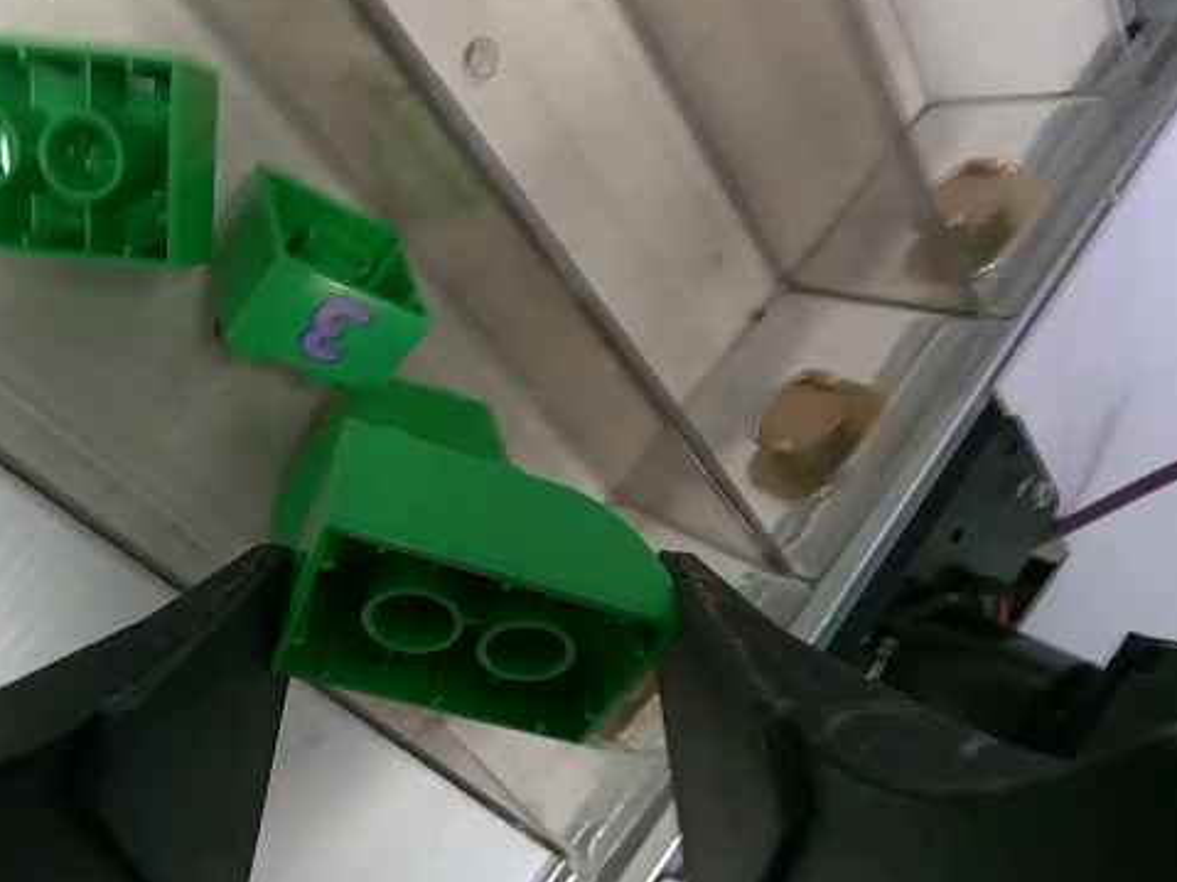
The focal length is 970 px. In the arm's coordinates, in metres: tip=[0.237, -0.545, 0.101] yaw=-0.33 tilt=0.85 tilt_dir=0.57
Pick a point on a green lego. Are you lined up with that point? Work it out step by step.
Green lego: at (52, 148)
Where the gripper would land if it went straight down: (473, 572)
Error right in the image ≈ -0.045 m
Error up in the image ≈ 0.064 m
Image right, in the arm's axes = (cos(yaw), sin(yaw)) = (cos(-0.33), sin(-0.33)) = (0.946, -0.324)
Image up, in the arm's axes = (-sin(yaw), cos(yaw)) = (0.324, 0.946)
Move = error right × image right + error up × image up = -0.045 × (0.946, -0.324) + 0.064 × (0.324, 0.946) = (-0.022, 0.075) m
Goal = tip + move = (0.237, -0.545) + (-0.022, 0.075) = (0.215, -0.470) m
Distance to move = √((-0.022)² + 0.075²) = 0.078 m
Lined up (within 0.02 m)? 0.078 ≥ 0.02, so no
